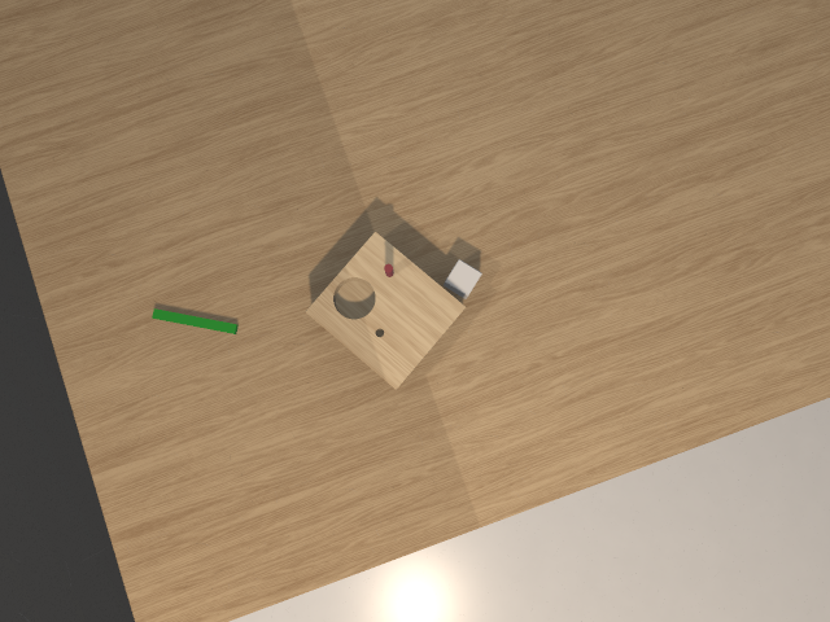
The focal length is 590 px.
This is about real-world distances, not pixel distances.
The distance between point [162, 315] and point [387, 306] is 30.7 centimetres.
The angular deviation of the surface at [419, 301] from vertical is 90 deg.
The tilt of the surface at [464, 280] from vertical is 90 deg.
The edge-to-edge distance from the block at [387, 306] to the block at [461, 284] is 1.0 centimetres.
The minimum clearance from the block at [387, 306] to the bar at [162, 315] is 10.1 centimetres.
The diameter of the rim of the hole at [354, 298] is 5.4 centimetres.
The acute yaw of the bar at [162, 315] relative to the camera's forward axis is 78 deg.
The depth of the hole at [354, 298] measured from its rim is 2.4 centimetres.
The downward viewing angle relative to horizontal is 84 deg.
